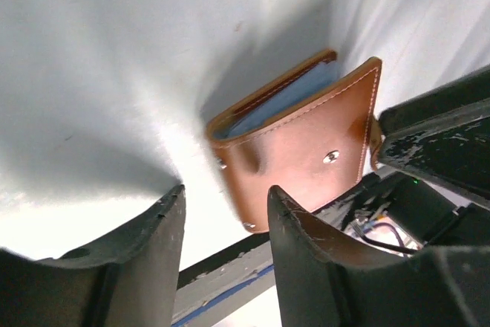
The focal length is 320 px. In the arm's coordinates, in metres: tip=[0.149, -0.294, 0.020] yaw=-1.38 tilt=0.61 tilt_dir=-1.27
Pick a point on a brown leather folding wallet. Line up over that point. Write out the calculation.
Brown leather folding wallet: at (296, 149)
Going straight down, the gripper lands at: (208, 175)
Error right in the picture ≈ 0.035 m
Error up in the picture ≈ 0.015 m
Picture right, in the arm's axes = (cos(yaw), sin(yaw)) = (cos(-1.38), sin(-1.38)) = (0.190, -0.982)
Picture up, in the arm's axes = (-sin(yaw), cos(yaw)) = (0.982, 0.190)
Move = error right × picture right + error up × picture up = 0.035 × (0.190, -0.982) + 0.015 × (0.982, 0.190) = (0.021, -0.032) m
Goal = tip + move = (0.149, -0.294) + (0.021, -0.032) = (0.170, -0.326) m
Distance to move = √(0.021² + (-0.032)²) = 0.038 m
Already lined up (within 0.02 m)? 0.038 ≥ 0.02, so no
